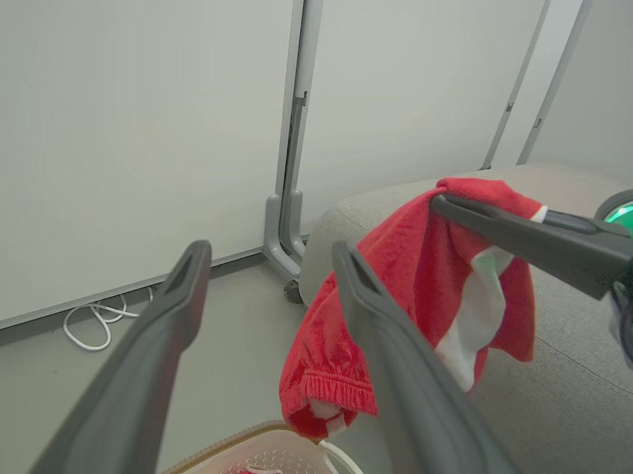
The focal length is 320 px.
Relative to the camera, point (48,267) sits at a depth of 0.573 m.
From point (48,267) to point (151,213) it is 0.222 m.
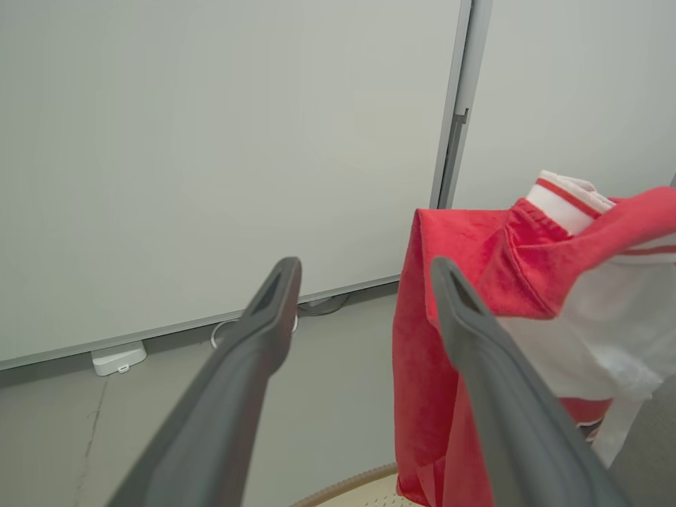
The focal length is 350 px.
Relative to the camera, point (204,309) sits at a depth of 0.758 m.
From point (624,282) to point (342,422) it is 0.593 m.
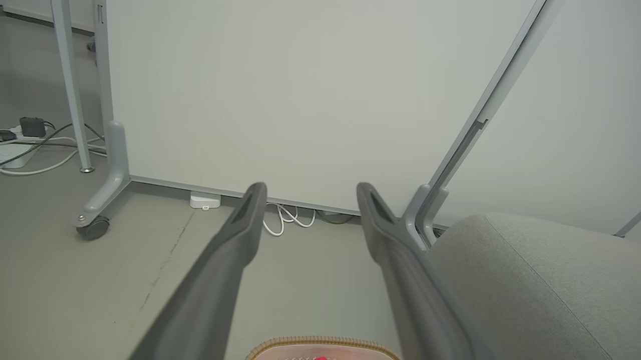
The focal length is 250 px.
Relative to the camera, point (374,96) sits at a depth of 0.660 m.
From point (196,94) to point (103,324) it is 0.532 m.
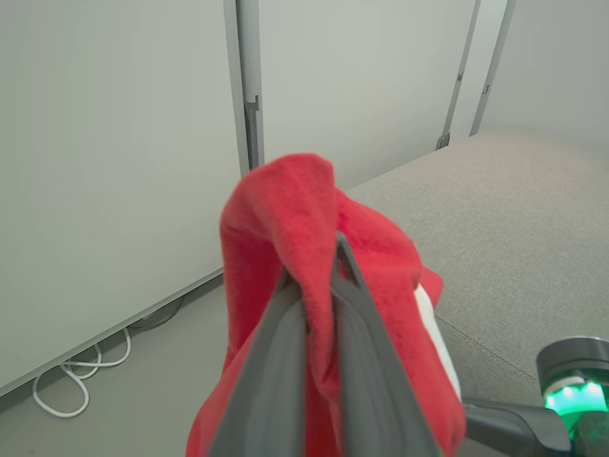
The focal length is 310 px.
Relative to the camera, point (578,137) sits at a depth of 1.021 m.
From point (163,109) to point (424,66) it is 0.933 m.
